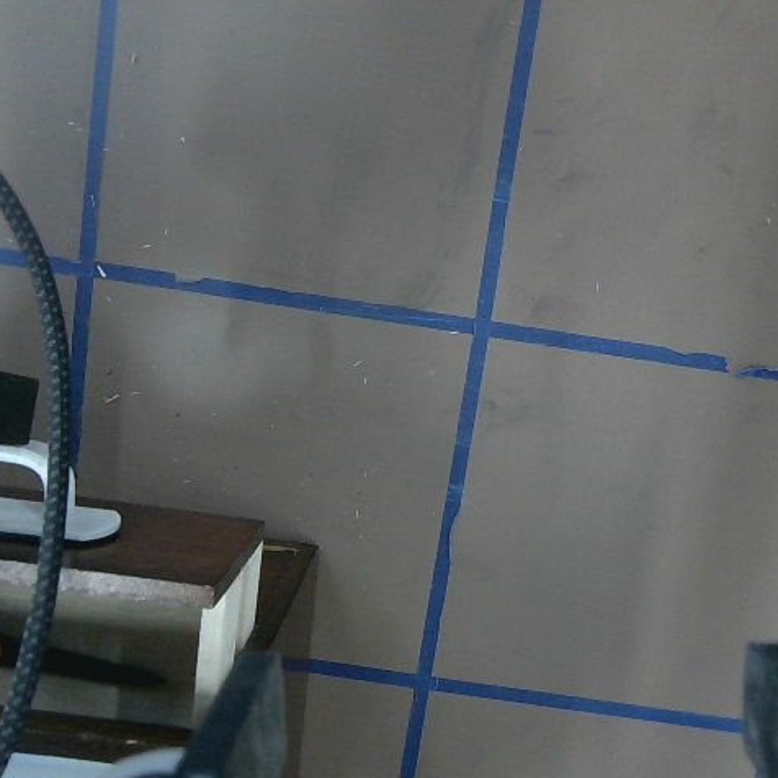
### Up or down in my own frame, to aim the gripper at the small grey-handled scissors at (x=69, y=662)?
down

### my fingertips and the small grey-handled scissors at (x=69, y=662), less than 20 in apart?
yes

